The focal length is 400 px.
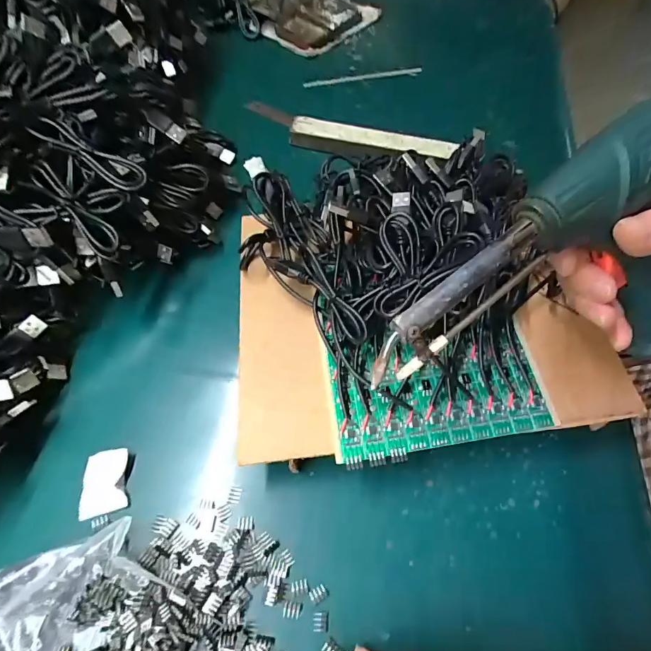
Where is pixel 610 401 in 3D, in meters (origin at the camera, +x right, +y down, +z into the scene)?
(0.184, 0.049, 0.238)

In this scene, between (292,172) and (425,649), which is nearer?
(425,649)

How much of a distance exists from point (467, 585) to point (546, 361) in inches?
5.87

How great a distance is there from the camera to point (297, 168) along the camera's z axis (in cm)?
45.6

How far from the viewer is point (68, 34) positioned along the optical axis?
40.4 centimetres

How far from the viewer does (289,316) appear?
29.7 centimetres

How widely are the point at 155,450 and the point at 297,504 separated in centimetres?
10.6

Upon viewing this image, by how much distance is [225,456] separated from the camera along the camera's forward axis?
280mm

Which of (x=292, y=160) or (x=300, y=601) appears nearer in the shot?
(x=300, y=601)

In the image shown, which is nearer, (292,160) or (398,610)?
(398,610)

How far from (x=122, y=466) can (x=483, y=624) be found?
24.2 cm

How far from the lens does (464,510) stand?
9.63 inches

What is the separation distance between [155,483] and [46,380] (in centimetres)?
11.1

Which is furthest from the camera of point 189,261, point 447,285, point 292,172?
point 292,172

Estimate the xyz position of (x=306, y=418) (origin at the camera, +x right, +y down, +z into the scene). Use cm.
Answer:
(-1.1, 6.0, 25.7)

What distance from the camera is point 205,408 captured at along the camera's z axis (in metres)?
0.304

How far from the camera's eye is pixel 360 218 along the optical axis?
26.9 cm

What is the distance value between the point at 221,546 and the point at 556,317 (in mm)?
272

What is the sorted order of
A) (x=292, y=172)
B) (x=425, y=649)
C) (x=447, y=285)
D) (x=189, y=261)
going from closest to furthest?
(x=447, y=285), (x=425, y=649), (x=189, y=261), (x=292, y=172)

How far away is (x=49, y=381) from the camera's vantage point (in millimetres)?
311

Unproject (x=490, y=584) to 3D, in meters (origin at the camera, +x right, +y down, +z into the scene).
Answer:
(0.098, 0.155, 0.221)

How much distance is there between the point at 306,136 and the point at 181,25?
26.7 centimetres

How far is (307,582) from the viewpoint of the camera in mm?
233
